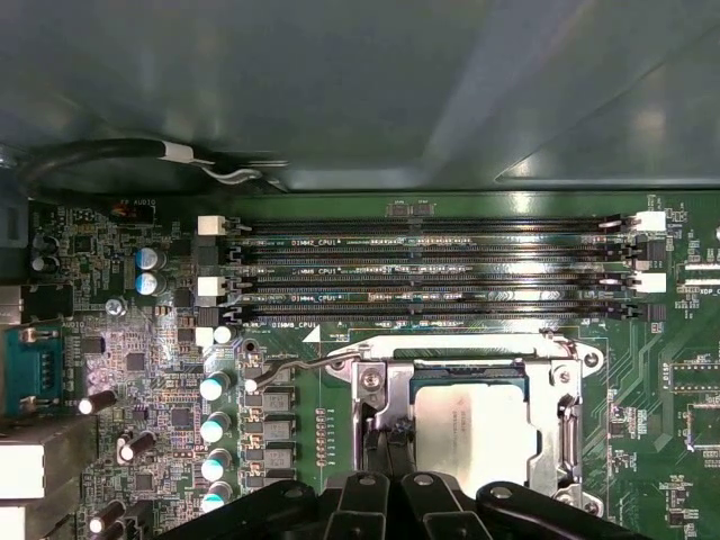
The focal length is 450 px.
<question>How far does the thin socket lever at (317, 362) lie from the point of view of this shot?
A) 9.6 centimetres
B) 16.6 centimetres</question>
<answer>B</answer>
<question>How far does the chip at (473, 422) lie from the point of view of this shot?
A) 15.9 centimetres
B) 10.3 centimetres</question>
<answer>A</answer>
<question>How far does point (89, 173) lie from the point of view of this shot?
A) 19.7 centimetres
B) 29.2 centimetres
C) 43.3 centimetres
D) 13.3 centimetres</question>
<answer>D</answer>
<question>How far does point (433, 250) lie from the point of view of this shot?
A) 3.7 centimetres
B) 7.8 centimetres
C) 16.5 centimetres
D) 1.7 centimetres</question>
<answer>C</answer>
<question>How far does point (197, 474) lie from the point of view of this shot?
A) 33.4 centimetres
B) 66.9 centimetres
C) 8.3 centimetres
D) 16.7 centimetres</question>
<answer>D</answer>
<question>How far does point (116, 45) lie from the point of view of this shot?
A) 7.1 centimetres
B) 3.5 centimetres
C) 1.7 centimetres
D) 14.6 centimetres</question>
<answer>A</answer>
